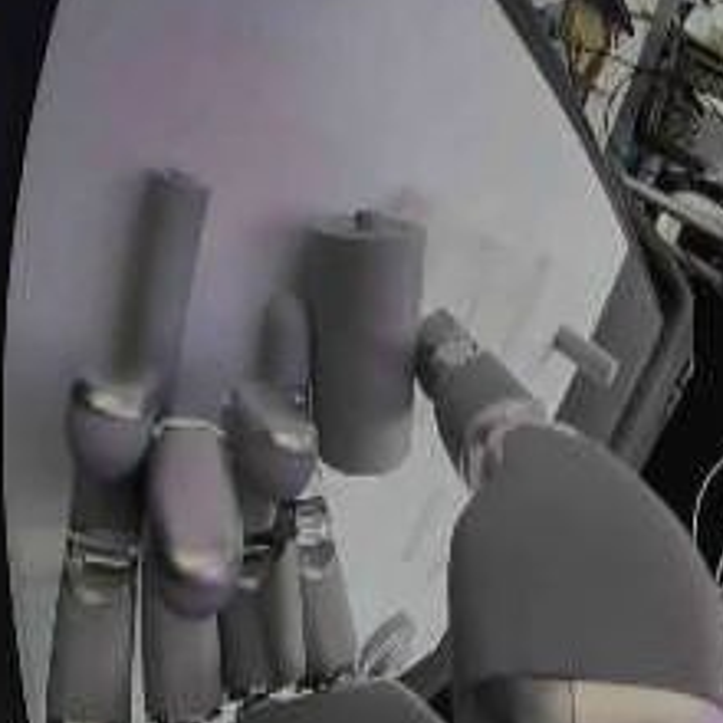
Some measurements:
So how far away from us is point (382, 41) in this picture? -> approximately 11.8 cm
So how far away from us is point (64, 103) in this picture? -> approximately 7.4 cm
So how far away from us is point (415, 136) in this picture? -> approximately 14.0 cm
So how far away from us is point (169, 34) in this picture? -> approximately 8.2 cm
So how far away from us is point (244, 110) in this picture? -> approximately 10.1 cm
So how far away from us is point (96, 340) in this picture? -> approximately 9.8 cm
